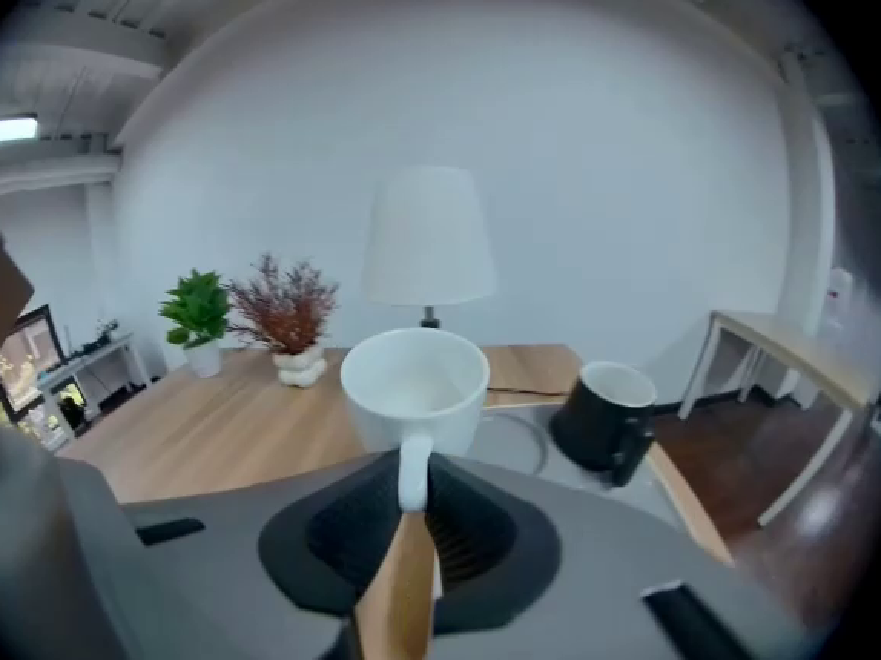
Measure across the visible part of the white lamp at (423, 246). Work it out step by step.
Actual size: about 15.9 cm
Edge pixels: (367, 246), (488, 246)
Size in pixels = 488 - 367 = 121 px
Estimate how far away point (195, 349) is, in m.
0.49
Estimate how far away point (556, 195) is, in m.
0.46
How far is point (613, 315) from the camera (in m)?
0.55
